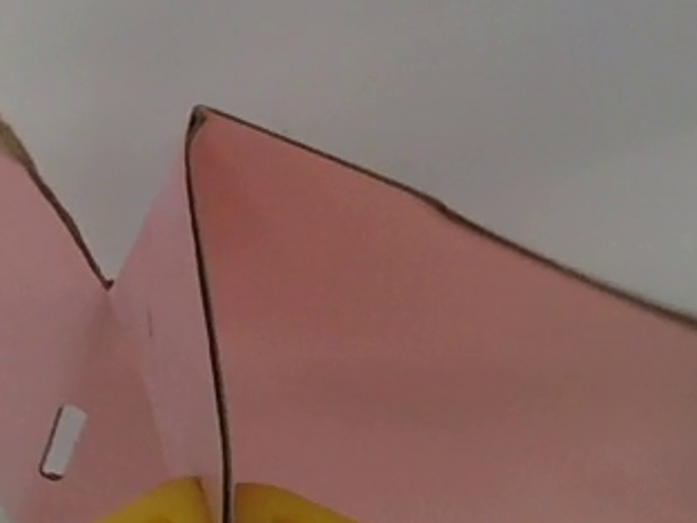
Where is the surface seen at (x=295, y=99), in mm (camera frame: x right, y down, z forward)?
(-23, -68, 362)

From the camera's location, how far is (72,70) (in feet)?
1.186

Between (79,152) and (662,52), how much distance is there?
0.248m

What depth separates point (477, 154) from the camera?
354 millimetres

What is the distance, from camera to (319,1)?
0.387 metres

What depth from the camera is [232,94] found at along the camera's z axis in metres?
0.360

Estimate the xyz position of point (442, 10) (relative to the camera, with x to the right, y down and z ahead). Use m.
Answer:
(0.041, -0.111, 0.389)

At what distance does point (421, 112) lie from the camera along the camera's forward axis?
363 mm

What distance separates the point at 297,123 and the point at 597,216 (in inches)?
4.77

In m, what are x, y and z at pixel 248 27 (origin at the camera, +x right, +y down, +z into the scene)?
(-0.044, -0.103, 0.378)

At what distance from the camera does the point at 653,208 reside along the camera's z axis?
348 mm

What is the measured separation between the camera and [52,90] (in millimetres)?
356

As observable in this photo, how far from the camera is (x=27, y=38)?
368mm

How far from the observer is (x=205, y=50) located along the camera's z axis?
1.215 ft
